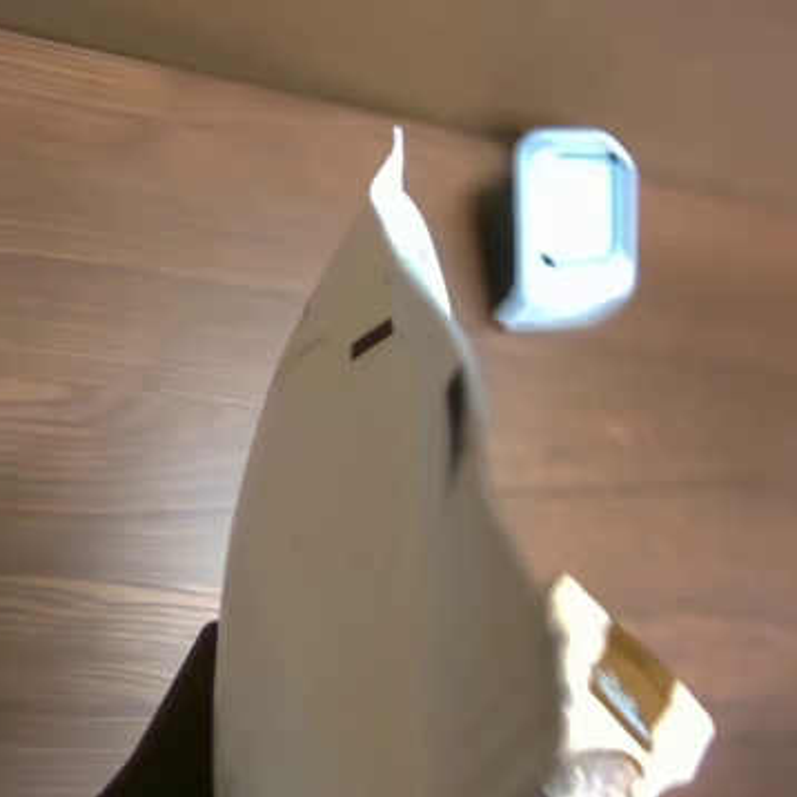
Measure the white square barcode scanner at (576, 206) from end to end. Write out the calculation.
Physical span ≈ 14.7 cm
Edges: (561, 328), (586, 129)
Span in the image = √((586 - 561)² + (328 - 129)²) = 201 px
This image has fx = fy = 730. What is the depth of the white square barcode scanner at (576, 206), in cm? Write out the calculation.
Distance from the camera = focal length · physical span / span in the image = 730 · 14.7 / 201 = 53.4 cm
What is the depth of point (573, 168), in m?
0.51
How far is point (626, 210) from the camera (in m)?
0.53
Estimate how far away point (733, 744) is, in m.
0.54
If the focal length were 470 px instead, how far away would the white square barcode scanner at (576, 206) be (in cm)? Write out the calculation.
Distance from the camera = focal length · physical span / span in the image = 470 · 14.7 / 201 = 34.4 cm
